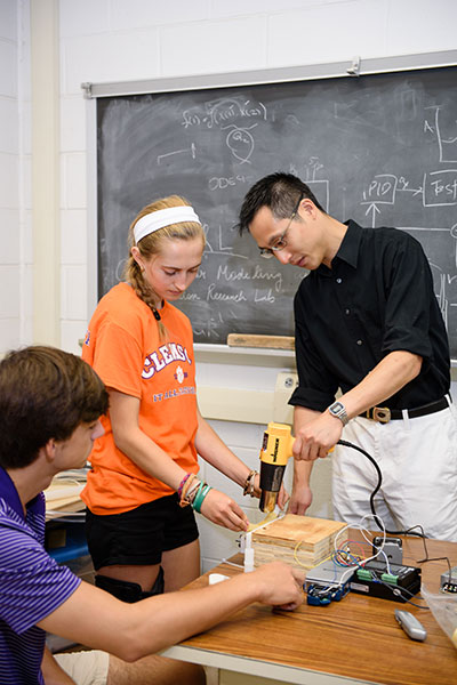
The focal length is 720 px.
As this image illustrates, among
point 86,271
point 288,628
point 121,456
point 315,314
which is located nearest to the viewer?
point 288,628

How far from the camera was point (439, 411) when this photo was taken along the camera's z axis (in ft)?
7.11

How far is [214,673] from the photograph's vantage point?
2.56 meters

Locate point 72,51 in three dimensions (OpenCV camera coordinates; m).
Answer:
(-0.70, -1.31, 3.26)

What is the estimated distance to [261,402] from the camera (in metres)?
2.97

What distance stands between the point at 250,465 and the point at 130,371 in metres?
1.30

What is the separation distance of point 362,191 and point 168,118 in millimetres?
926

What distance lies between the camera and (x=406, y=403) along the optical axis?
2.15 meters

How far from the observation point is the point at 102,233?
328 cm

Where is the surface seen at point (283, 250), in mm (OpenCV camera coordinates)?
(166, -276, 2166)

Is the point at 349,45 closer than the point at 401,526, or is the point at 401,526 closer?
the point at 401,526

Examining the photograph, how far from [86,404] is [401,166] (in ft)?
5.93

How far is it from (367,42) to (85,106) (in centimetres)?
129

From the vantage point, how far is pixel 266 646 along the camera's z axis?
1295mm

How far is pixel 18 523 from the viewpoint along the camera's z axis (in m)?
1.27

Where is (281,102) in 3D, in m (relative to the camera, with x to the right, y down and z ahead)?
(0.21, -0.96, 2.88)

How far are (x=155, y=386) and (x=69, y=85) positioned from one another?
1.94 meters

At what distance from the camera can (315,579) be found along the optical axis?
1551 millimetres

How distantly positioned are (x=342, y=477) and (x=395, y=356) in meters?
0.47

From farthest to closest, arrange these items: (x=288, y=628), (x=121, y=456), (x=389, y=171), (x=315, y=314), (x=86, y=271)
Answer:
(x=86, y=271) > (x=389, y=171) > (x=315, y=314) > (x=121, y=456) > (x=288, y=628)

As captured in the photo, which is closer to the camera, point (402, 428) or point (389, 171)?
point (402, 428)

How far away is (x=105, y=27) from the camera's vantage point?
10.4ft

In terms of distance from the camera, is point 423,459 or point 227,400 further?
point 227,400
